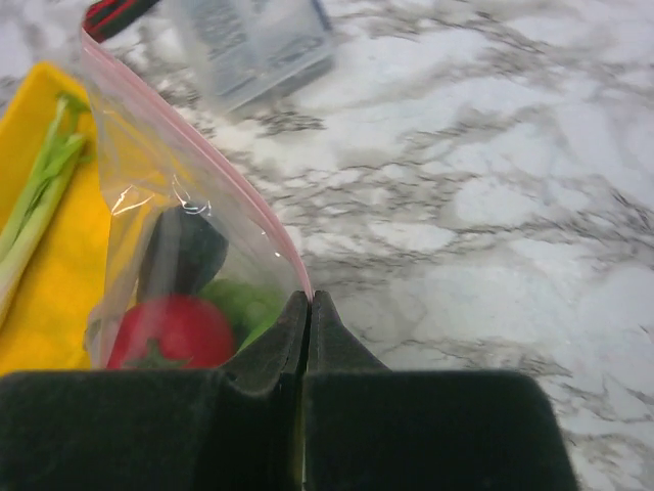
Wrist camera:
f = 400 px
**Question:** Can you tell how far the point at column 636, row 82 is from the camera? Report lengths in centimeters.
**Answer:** The camera is 32.9 cm from the point at column 636, row 82.

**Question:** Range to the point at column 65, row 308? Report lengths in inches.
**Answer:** Roughly 17.9 in.

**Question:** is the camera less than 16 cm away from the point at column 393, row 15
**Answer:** No

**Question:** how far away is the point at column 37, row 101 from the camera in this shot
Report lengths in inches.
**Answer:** Roughly 16.8 in from the viewpoint.

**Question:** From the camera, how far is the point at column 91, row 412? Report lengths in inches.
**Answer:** It's about 1.2 in away.

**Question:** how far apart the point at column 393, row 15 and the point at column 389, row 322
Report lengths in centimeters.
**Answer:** ~29.6 cm

